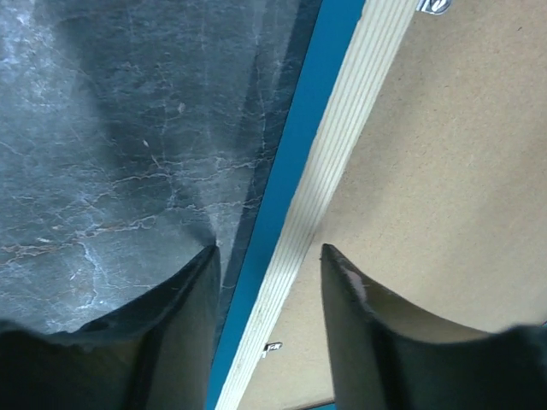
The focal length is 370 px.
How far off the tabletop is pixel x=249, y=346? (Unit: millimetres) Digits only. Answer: 15
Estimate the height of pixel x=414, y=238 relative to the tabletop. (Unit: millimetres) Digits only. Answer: 0
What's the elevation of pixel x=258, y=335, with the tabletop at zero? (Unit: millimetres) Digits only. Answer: 15
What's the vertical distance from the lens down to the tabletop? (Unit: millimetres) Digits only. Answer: 102
